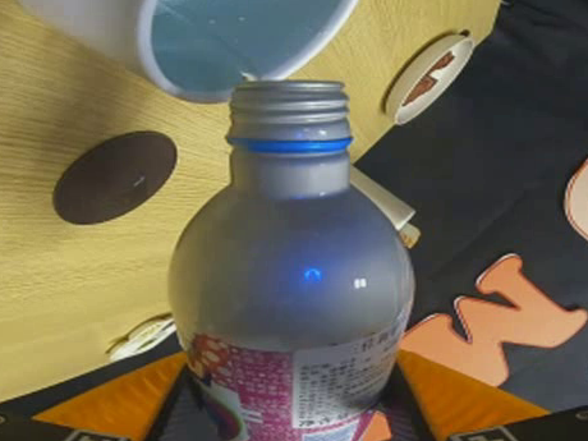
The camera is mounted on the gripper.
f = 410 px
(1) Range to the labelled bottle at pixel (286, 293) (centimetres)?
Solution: The camera sees the labelled bottle at pixel (286, 293) at a depth of 9.2 centimetres.
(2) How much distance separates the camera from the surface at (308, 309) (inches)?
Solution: In this image, the depth of the surface at (308, 309) is roughly 3.6 inches.
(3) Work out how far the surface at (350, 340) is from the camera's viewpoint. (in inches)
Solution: The surface at (350, 340) appears at a camera distance of 3.8 inches.
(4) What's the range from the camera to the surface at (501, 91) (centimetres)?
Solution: The depth of the surface at (501, 91) is 71.5 centimetres.
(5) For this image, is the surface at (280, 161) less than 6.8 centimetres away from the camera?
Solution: no
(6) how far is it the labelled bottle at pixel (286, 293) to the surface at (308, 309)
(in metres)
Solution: distance from the labelled bottle at pixel (286, 293) to the surface at (308, 309) is roughly 0.007 metres
